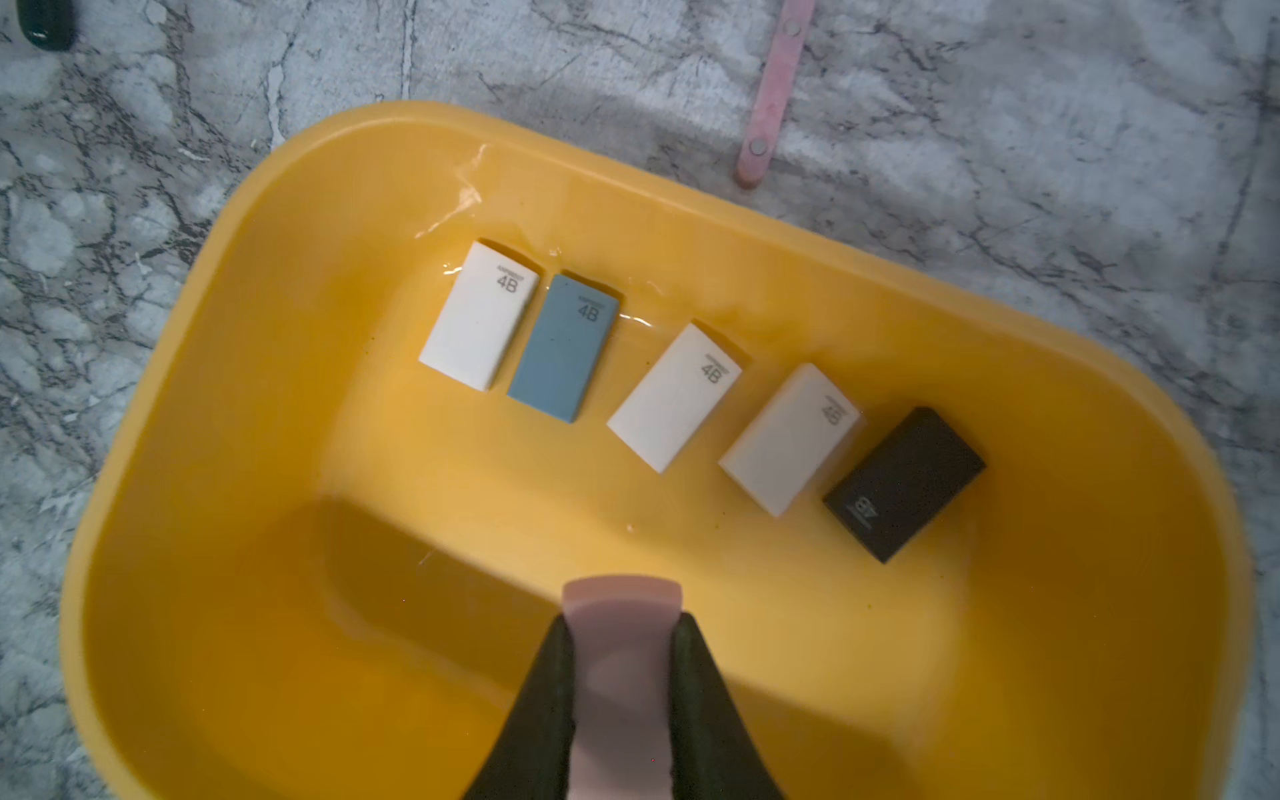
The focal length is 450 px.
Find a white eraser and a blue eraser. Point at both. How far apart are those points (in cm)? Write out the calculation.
White eraser: pixel (664, 409), depth ~ 15.3 cm
Blue eraser: pixel (575, 321), depth ~ 15.7 cm
Offset in the image plane ~ 4.2 cm
Depth offset = 15.7 - 15.3 = 0.4 cm
Total distance = sqrt(offset in the image plane**2 + depth offset**2) = sqrt(4.2**2 + 0.4**2) = 4.2 cm
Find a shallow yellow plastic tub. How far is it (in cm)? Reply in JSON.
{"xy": [344, 521], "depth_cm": 16.4}
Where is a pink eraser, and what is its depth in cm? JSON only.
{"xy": [620, 609], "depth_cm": 8.4}
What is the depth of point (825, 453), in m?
0.151
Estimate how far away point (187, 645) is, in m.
0.120
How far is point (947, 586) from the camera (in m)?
0.158
